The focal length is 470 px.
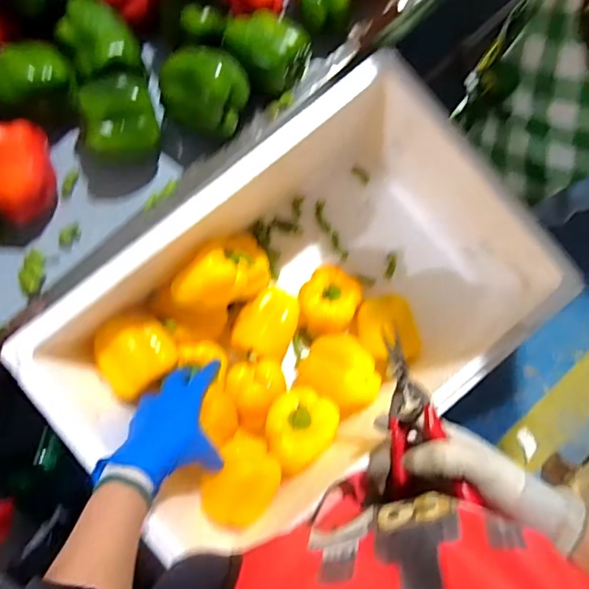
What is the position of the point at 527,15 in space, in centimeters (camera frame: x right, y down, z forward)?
(27.4, -32.9, 52.7)

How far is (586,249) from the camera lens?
49.41 inches

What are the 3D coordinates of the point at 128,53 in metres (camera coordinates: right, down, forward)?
(-0.179, -0.259, 0.505)

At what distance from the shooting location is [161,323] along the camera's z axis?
2.074 ft

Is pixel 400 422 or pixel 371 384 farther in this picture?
pixel 371 384

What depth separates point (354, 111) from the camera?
2.331 ft

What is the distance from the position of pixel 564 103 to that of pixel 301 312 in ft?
1.355

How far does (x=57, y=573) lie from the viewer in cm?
38.6

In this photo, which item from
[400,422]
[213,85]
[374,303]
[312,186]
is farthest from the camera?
[312,186]

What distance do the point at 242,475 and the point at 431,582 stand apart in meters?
0.336

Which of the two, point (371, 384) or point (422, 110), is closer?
point (422, 110)

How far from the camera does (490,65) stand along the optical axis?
2.005 feet

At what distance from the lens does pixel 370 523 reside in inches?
13.54

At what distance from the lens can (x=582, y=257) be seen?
4.130ft

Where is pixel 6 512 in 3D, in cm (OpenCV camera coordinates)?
(-64.0, 48.3, 112.4)

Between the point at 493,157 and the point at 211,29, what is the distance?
0.393 meters

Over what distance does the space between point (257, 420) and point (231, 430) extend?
0.057m

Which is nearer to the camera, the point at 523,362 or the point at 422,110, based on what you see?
the point at 422,110

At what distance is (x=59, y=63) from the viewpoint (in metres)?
0.509

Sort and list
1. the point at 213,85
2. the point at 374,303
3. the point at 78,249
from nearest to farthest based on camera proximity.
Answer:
1. the point at 213,85
2. the point at 78,249
3. the point at 374,303

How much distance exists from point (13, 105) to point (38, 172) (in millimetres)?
71

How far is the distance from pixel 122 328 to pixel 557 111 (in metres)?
0.569

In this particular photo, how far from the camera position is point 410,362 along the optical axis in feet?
2.239
